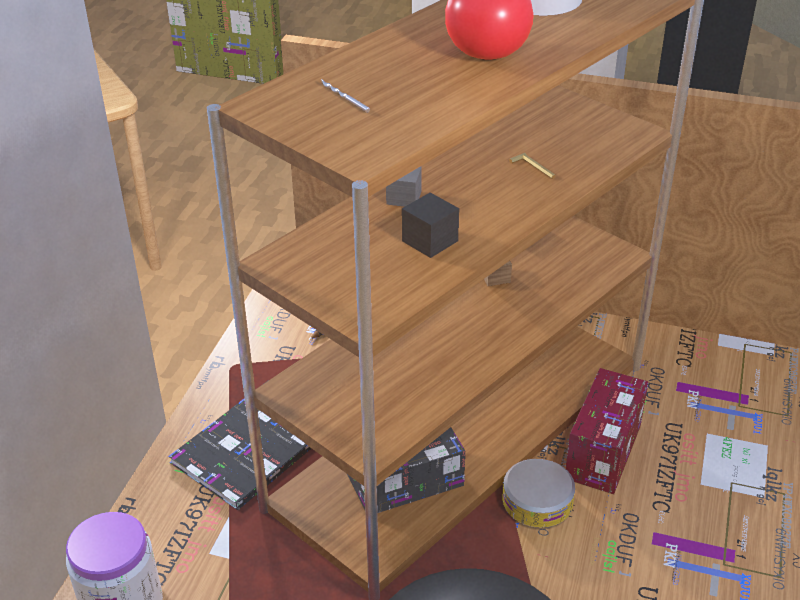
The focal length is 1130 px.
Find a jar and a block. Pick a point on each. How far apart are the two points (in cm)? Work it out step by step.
Jar: pixel (112, 560), depth ≈ 116.2 cm
Block: pixel (430, 224), depth ≈ 110.4 cm
Difference across the image ≈ 47.3 cm
Depth difference = 116.2 - 110.4 = 5.8 cm
Straight-line distance = √(difference across the image² + depth difference²) = √(47.3² + 5.8²) = 47.7 cm
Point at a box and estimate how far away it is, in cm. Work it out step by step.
Position in the image: (606, 430)
Edge pixels: (584, 484), (626, 375)
Size in the image = √((626 - 584)² + (484 - 375)²) = 117 px
True size ≈ 14.8 cm
Depth = focal length · true size / size in the image = 1130 · 14.8 / 117 = 142.9 cm
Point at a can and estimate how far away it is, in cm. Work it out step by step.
Position in the image: (538, 493)
Edge pixels: (503, 493), (574, 493)
Size in the image = 574 - 503 = 71 px
True size ≈ 8.3 cm
Depth = focal length · true size / size in the image = 1130 · 8.3 / 71 = 132.1 cm
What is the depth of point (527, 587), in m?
1.245
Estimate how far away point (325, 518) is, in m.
1.325
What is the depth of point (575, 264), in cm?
141.1
